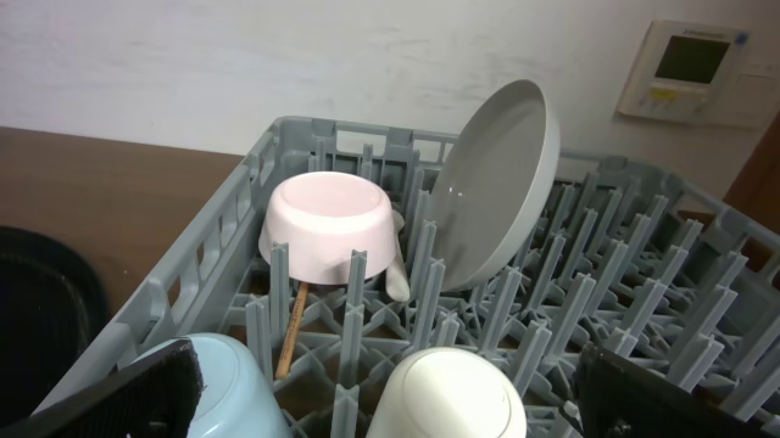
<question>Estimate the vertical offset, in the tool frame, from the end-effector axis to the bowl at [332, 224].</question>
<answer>It's 5.9 cm down.</answer>
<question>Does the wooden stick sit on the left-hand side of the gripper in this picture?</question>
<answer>Yep.</answer>
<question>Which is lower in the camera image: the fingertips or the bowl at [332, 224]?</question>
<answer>In the camera image, the fingertips appear lower than the bowl at [332, 224].</answer>
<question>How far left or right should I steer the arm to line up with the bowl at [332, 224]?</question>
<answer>4.3 cm left, roughly.</answer>
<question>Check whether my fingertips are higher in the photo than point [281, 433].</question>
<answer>Yep.</answer>
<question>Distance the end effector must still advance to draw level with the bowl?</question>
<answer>Still 20.0 cm.</answer>
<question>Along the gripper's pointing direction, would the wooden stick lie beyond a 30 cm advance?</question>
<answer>Nope.</answer>
